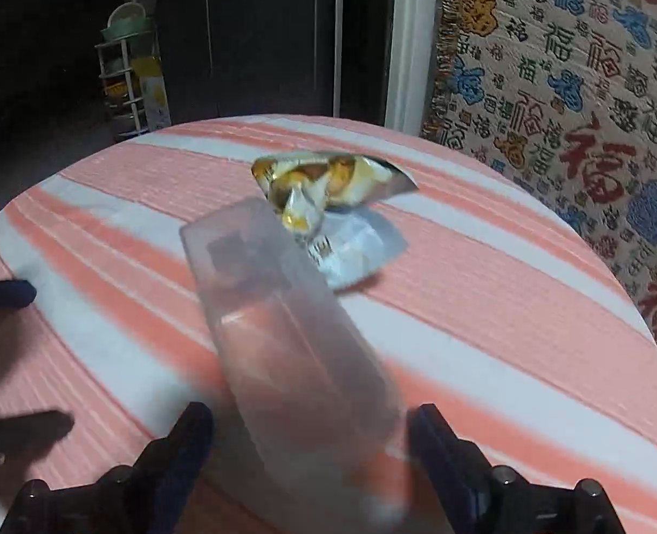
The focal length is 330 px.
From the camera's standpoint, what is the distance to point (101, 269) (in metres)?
0.172

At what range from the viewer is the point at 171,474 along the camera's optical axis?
67 millimetres

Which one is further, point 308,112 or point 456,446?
point 308,112

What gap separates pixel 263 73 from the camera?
707mm

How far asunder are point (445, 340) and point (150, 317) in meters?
0.143

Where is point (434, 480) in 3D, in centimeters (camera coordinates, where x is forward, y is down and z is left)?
(8.4, 6.5, -3.4)

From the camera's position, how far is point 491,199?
0.245m

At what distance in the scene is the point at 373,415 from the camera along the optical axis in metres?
0.116

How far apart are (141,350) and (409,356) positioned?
0.123 m

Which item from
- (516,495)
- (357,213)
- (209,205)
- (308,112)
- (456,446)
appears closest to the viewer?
(516,495)

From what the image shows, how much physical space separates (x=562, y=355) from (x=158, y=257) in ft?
0.773

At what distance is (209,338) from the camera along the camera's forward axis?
0.461 feet

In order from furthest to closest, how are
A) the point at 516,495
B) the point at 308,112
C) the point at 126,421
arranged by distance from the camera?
1. the point at 308,112
2. the point at 126,421
3. the point at 516,495

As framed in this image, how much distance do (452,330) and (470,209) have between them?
0.119 metres

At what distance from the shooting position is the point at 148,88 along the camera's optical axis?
4.415 ft

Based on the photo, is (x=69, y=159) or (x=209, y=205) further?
(x=69, y=159)

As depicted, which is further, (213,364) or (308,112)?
(308,112)

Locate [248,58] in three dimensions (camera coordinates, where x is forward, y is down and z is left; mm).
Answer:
(714, -542, 191)

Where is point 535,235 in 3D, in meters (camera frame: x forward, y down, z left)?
(0.216, -0.029, -0.155)

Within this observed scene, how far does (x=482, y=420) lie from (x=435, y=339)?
44 millimetres

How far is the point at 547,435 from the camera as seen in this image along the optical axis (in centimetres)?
11.0

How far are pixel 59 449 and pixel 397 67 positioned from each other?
60.6cm

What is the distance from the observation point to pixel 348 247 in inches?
5.79
